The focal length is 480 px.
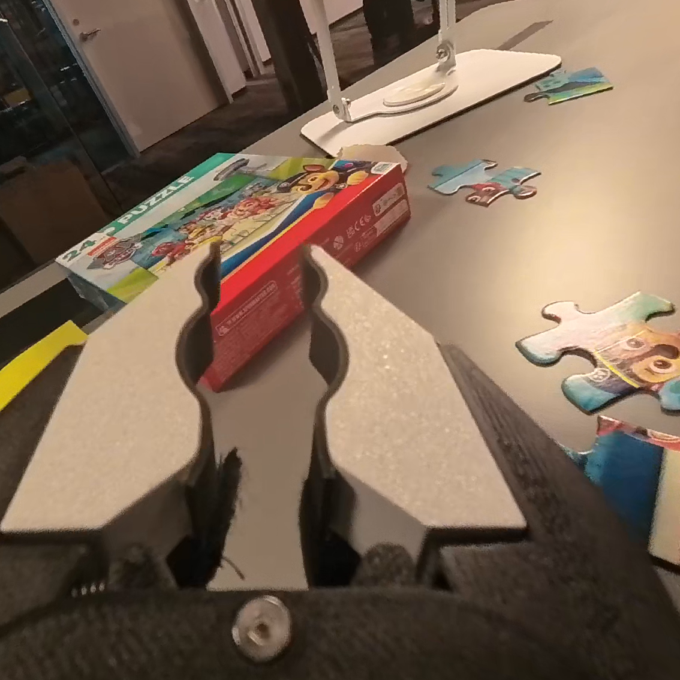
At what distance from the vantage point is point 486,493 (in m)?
0.074

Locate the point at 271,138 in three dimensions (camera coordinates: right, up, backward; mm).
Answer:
(-86, 246, -563)

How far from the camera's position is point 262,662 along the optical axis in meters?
0.051

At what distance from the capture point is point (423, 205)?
339 mm

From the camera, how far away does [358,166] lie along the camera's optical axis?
0.322m

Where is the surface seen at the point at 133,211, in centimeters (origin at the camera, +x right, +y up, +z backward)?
(-17.7, 11.0, -38.2)

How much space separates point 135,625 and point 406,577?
3.1 centimetres

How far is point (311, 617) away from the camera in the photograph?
54 mm

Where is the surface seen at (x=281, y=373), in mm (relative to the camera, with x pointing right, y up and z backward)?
(-32, -17, -252)

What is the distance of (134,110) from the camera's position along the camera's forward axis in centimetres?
351.1

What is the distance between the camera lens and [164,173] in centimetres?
300.1

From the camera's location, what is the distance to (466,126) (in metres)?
0.418

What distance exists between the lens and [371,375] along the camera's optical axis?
91 mm
